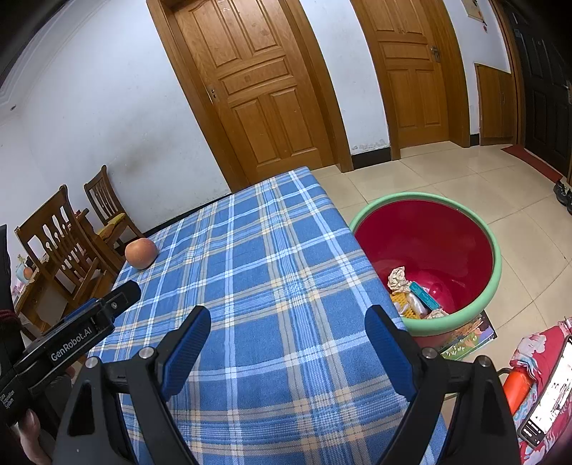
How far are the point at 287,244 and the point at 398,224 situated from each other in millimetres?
215

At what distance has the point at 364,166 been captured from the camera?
159.4 cm

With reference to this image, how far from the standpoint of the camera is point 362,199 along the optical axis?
129.8 cm

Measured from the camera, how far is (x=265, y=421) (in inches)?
5.93

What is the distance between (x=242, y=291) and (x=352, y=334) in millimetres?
151

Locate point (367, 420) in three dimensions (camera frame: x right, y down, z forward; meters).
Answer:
(0.065, 0.138, 0.127)

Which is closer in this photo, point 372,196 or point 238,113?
point 372,196

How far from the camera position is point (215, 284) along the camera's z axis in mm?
306

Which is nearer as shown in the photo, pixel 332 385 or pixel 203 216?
pixel 332 385

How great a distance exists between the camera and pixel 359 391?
149 millimetres

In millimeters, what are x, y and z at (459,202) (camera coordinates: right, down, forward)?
(1031, -279, 989)

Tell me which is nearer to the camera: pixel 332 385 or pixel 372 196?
pixel 332 385

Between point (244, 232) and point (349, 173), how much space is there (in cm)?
144.7

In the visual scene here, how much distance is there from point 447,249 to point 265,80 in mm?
1674

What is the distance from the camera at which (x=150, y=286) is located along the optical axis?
0.36m

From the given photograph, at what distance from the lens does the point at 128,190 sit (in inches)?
59.67

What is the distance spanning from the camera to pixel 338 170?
1.69 m

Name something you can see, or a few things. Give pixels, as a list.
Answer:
- tub (495, 272)
